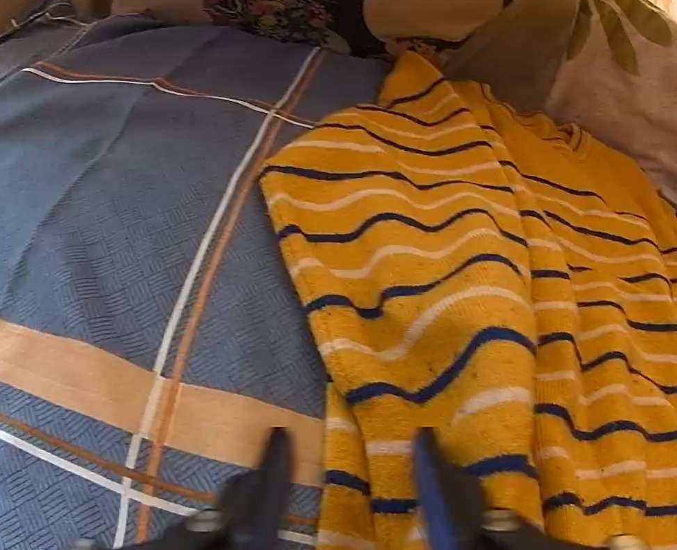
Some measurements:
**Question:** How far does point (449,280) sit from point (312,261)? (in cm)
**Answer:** ~5.8 cm.

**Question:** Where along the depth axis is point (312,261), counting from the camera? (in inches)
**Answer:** ~7.2 in.

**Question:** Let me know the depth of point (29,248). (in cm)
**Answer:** ~16.3 cm.

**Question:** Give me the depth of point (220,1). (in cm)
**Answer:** ~29.9 cm.

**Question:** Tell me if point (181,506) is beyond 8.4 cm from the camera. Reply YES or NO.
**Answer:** YES.

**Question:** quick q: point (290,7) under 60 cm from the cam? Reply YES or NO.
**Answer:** YES.

